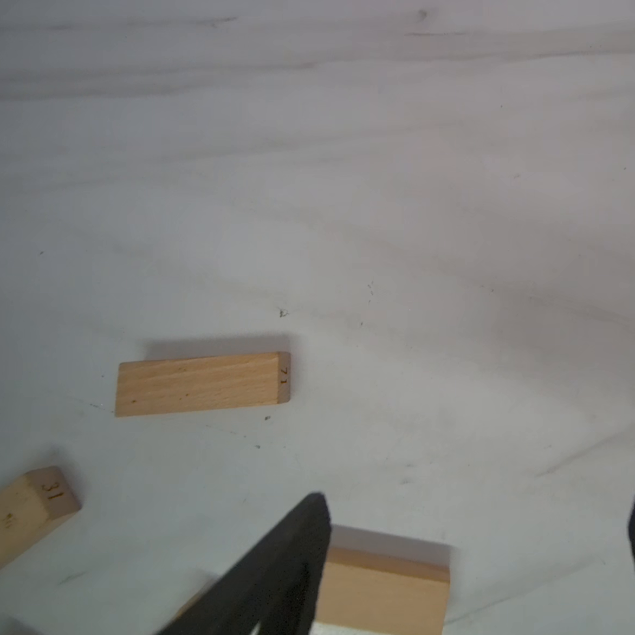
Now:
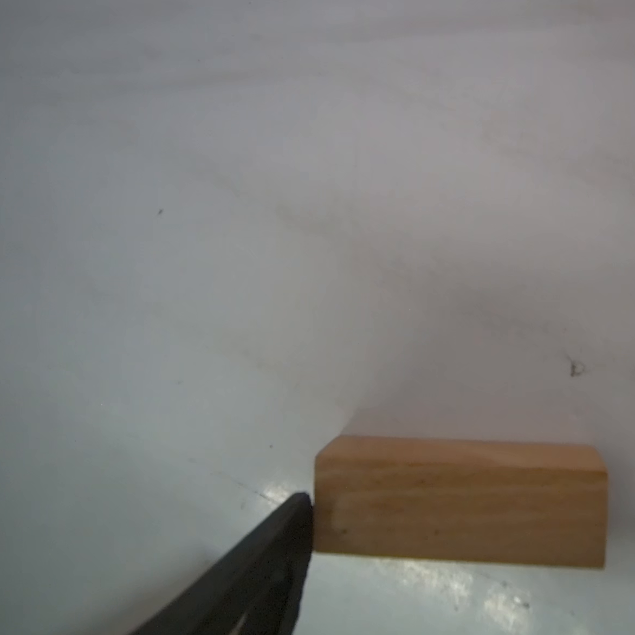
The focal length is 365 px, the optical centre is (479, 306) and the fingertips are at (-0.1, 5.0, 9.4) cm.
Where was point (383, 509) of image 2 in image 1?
[156, 386]
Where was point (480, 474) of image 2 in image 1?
[206, 361]
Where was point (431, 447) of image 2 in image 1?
[189, 362]
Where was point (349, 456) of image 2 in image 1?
[139, 361]
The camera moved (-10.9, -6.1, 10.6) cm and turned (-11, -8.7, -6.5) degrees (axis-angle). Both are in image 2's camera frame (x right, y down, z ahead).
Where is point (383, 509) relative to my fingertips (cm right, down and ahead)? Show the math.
In image 1: (156, 386)
Lens distortion: small
Corrected for the turn = (156, 386) rotated by (11, 8.7, 6.5) degrees = (245, 281)
Shift in y = 281 − 509 = -228 px
Pixels from centre = 281 − 306 = -25 px
Depth = (focal length × move down − pixels from centre × move ahead) / shift = (365 × (-6.1) − (-25) × 10.6) / (-228) = (-2226.5 − (-265)) / (-228) = -1961.5 / (-228) = 8.6 cm
Right of the camera ≈ -2.2 cm
Down from the camera ≈ 4.5 cm
Offset = (right, down, depth) − fingertips = (-2.2, 4.5, 8.6) − (-0.1, 5.0, 9.4) = (-2.1, -0.5, -0.8) cm
Between the fingers? maybe
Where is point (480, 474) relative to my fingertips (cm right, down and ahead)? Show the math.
In image 1: (206, 361)
Lens distortion: small
Corrected for the turn = (206, 361) rotated by (11, 8.7, 6.5) degrees = (284, 263)
Shift in y = 263 − 474 = -211 px
Pixels from centre = 263 − 306 = -43 px
Depth = (focal length × move down − pixels from centre × move ahead) / shift = (365 × (-6.1) − (-43) × 10.6) / (-211) = (-2226.5 − (-455.8)) / (-211) = -1770.7 / (-211) = 8.4 cm
Right of the camera ≈ 0.0 cm
Down from the camera ≈ 3.6 cm
Offset = (right, down, depth) − fingertips = (0.0, 3.6, 8.4) − (-0.1, 5.0, 9.4) = (0.1, -1.4, -1.0) cm
Between the fingers? maybe
